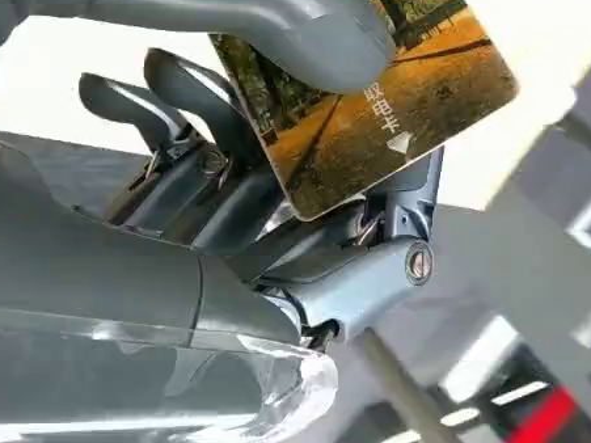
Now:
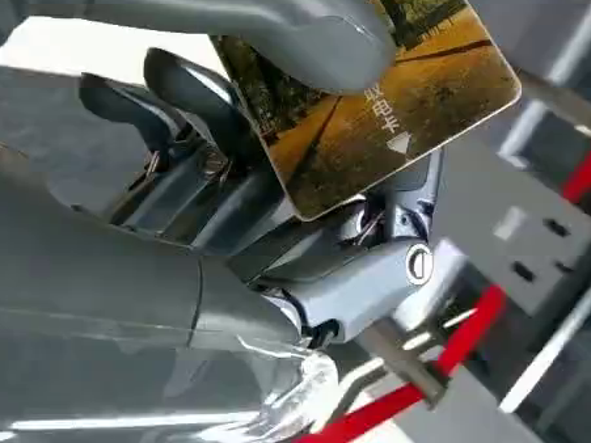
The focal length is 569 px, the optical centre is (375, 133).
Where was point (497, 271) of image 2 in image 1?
[572, 379]
